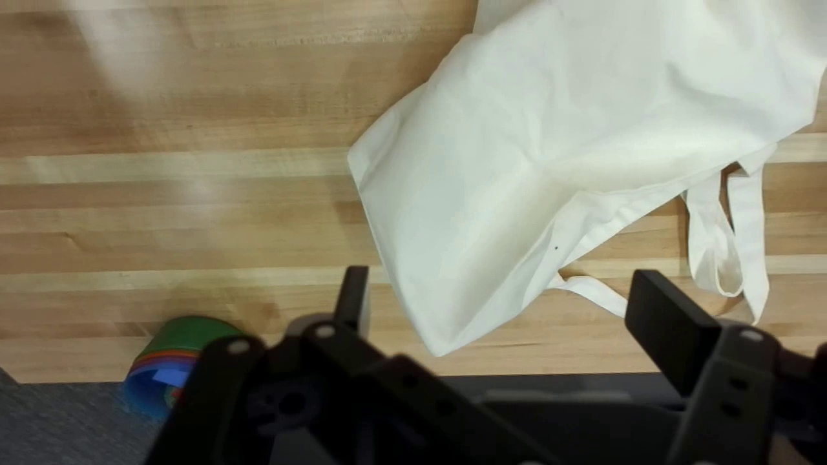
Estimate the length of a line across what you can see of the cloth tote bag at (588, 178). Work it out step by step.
Physical size ≈ 31.9 cm
Endpoints: (353, 178), (761, 178)
Size in pixels = 761 - 353 = 408 px
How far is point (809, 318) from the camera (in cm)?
50.5
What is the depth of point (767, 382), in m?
0.090
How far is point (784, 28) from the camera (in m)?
0.241
